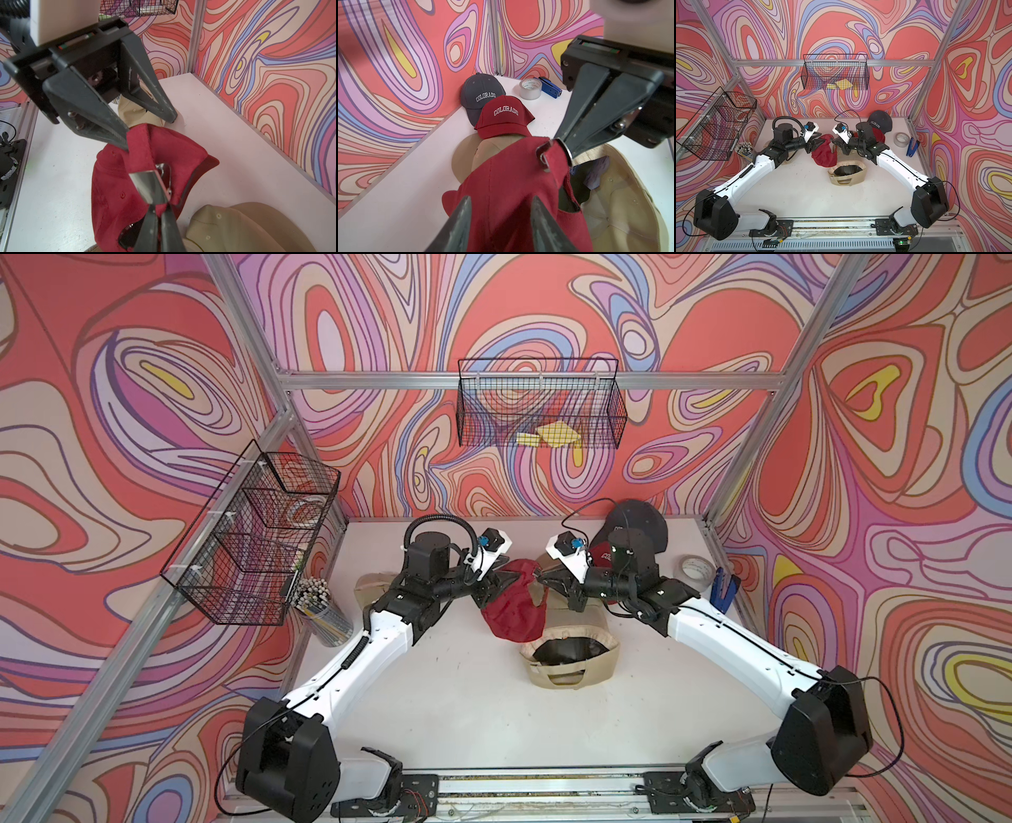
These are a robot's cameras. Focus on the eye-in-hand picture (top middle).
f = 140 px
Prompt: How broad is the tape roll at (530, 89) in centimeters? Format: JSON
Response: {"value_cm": 9.1}

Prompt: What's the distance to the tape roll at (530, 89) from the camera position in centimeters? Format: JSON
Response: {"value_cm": 63.3}

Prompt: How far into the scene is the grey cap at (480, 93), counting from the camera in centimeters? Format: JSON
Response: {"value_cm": 54.0}

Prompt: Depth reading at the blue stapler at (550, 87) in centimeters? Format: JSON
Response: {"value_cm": 61.9}

